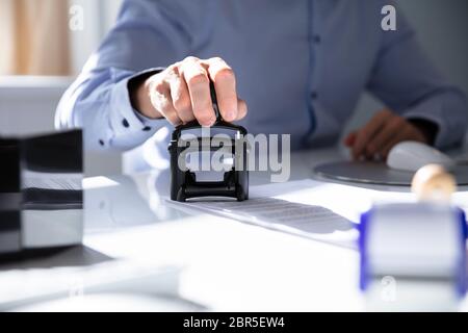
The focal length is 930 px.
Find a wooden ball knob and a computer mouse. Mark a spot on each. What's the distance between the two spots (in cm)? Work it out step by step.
Wooden ball knob: pixel (433, 183), depth ≈ 81.3 cm
Computer mouse: pixel (416, 156), depth ≈ 120.9 cm
Gap in the image plane ≈ 6.9 cm
Depth gap = 120.9 - 81.3 = 39.6 cm
Total distance = √(gap in the image plane² + depth gap²) = √(6.9² + 39.6²) = 40.2 cm
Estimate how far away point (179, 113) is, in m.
0.992
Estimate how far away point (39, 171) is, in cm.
79.7
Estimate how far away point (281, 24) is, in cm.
155.4
